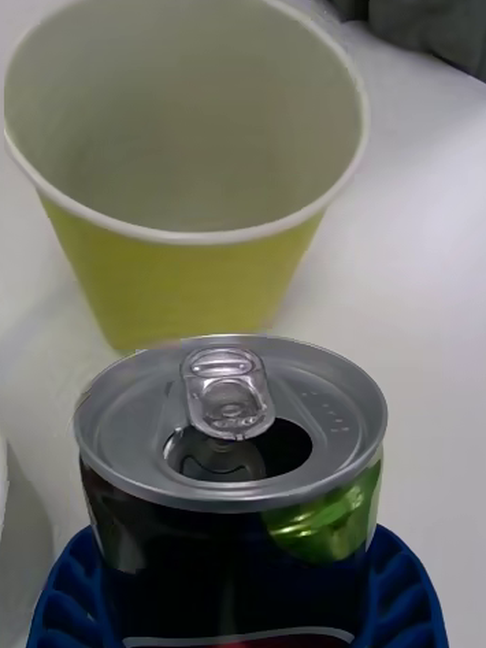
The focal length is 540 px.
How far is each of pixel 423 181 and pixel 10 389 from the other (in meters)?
0.479

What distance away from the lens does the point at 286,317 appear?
505mm

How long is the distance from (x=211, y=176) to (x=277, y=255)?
20.0cm

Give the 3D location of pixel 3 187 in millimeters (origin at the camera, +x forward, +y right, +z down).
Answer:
(537, -237, -135)

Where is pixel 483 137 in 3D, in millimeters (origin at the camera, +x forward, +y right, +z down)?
(654, 290, -223)

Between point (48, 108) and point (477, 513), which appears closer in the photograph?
point (48, 108)

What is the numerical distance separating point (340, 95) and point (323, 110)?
0.019 meters

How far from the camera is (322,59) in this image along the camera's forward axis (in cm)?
34.3

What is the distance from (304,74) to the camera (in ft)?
1.174

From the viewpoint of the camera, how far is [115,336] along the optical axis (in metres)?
0.424

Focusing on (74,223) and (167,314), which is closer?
(74,223)

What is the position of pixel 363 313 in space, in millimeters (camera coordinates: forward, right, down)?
(517, 115, -10)

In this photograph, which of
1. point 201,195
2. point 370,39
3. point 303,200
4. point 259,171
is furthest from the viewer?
point 370,39

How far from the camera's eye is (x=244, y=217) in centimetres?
48.1

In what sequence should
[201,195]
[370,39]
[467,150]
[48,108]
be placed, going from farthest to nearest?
1. [370,39]
2. [467,150]
3. [201,195]
4. [48,108]

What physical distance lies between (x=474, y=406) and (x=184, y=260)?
1.112 ft

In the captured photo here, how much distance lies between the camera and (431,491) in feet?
1.443

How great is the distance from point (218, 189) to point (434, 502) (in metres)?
0.320

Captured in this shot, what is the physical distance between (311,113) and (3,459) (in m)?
0.285

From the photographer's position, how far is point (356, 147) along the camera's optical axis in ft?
0.953

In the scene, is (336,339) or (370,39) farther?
(370,39)

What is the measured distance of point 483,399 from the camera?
1.595 ft

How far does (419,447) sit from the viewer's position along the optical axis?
45.8 cm
